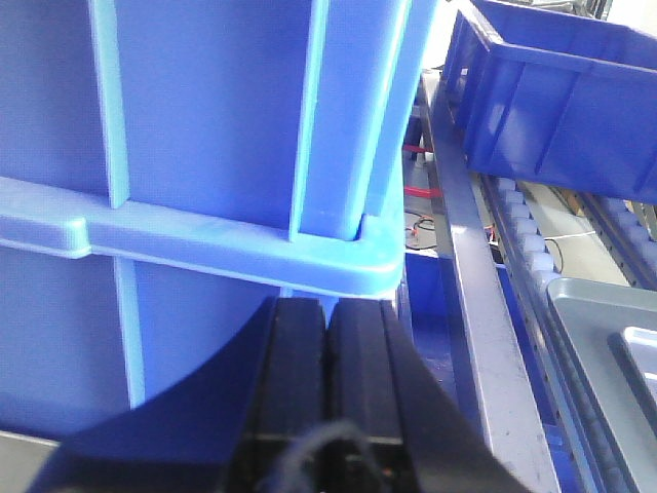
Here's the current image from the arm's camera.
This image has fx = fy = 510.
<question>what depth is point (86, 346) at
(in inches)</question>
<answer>10.0 inches.</answer>
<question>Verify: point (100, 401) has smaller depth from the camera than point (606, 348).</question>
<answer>Yes.</answer>
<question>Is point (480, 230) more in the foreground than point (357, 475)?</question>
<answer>No.</answer>
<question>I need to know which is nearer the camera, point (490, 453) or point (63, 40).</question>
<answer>Point (490, 453).</answer>
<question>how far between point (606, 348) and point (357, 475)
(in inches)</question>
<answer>15.7 inches.</answer>
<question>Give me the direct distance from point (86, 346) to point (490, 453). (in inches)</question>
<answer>9.2 inches.</answer>
